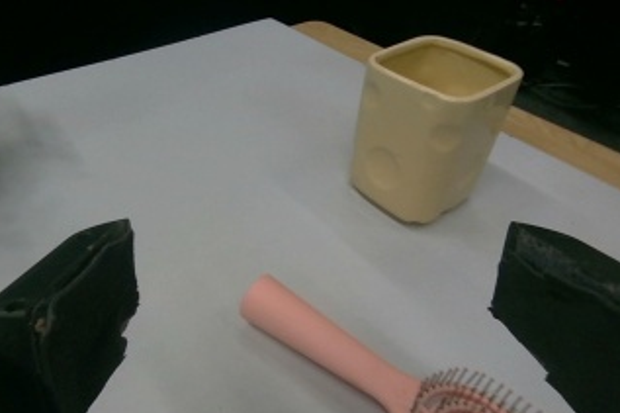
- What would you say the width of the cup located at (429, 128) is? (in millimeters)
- 98 mm
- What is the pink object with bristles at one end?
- A hairbrush.
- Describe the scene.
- A pale yellow, square-shaped cup with round dimples stands on a white surface, and a pink hairbrush lies nearer the camera. Two dark gripper fingers reach in from the left and right edges. A strip of light wood shows at the table's edge, and the background is dark.
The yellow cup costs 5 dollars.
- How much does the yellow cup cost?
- The yellow cup costs 5 dollars.
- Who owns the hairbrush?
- I can't tell from the photo who owns the hairbrush.
